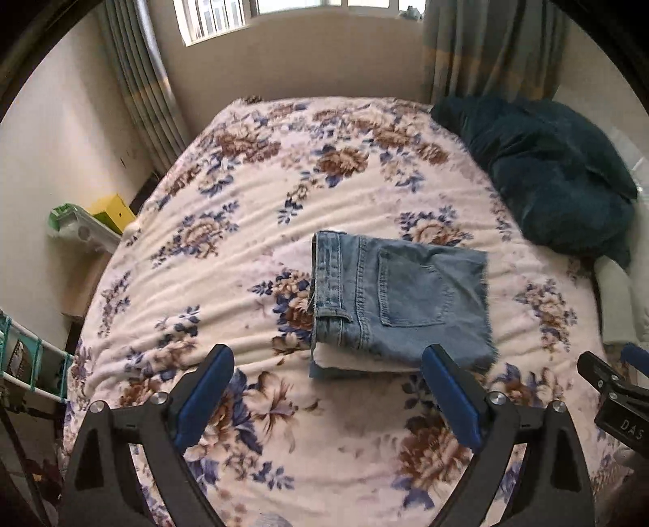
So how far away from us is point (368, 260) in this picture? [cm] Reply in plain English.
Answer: Point (368, 260) lies at roughly 37.5 centimeters from the camera.
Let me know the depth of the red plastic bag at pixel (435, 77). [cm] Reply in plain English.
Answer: This photo doesn't show any red plastic bag.
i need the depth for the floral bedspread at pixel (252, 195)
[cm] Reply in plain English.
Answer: The floral bedspread at pixel (252, 195) appears at a camera distance of 63.1 centimeters.
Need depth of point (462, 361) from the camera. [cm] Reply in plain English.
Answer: Point (462, 361) appears at a camera distance of 30.1 centimeters.
